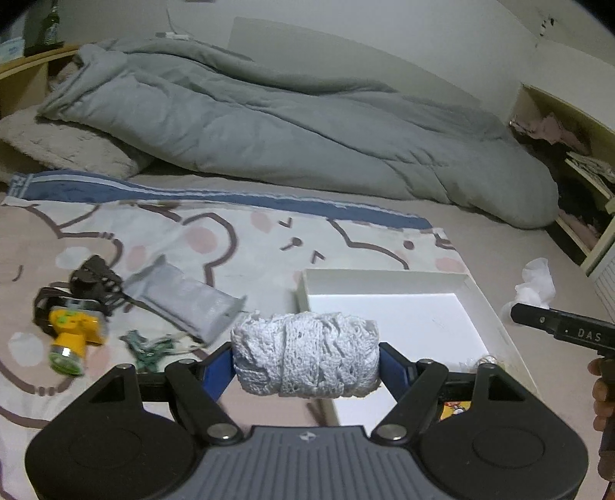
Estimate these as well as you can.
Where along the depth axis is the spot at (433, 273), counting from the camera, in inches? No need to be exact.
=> About 17 inches
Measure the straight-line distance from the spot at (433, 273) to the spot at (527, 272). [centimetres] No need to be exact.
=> About 22 centimetres
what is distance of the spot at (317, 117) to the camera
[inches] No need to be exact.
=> About 25 inches
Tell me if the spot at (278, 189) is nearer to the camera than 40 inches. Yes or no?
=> Yes
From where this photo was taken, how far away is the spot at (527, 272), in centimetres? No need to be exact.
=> About 22 centimetres
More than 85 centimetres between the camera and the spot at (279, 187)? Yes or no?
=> No
